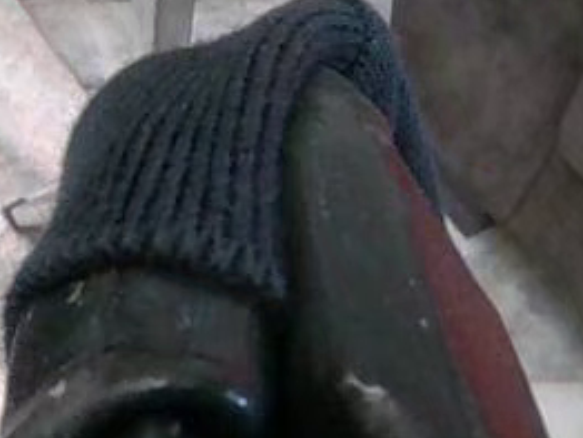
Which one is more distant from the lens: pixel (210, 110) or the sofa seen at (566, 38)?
the sofa seen at (566, 38)
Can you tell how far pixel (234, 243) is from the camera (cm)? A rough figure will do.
7 cm
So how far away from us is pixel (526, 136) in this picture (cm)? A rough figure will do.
68 cm
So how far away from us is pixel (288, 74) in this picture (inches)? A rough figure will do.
3 in
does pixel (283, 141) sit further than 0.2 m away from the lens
no
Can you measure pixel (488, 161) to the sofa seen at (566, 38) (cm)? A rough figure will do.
16 cm
